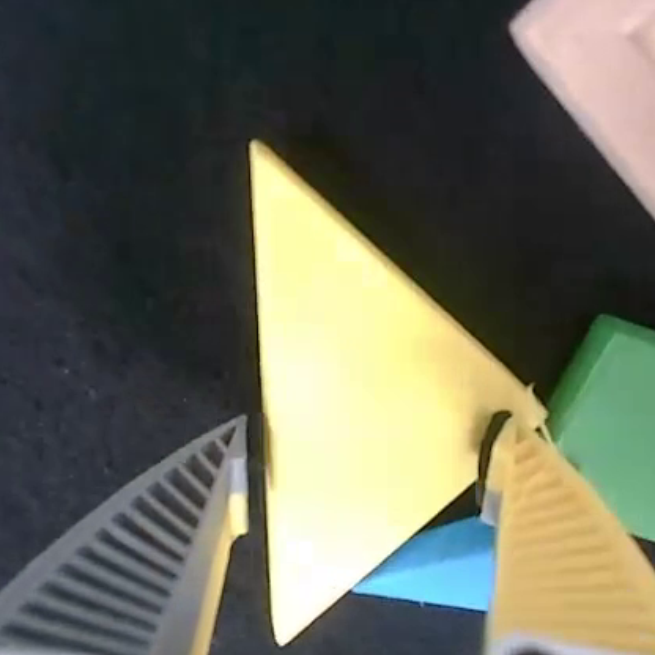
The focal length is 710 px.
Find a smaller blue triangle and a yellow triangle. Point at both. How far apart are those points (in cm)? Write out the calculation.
Smaller blue triangle: at (443, 566), depth ≈ 13.3 cm
Yellow triangle: at (383, 392), depth ≈ 11.5 cm
Gap across the image ≈ 3.6 cm
Depth gap = 13.3 - 11.5 = 1.8 cm
Distance = sqrt(gap across the image^2 + depth gap^2) = sqrt(3.6^2 + 1.8^2) = 4.0 cm
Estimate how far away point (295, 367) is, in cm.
11.4
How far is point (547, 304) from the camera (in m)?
0.112
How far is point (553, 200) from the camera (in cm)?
10.3
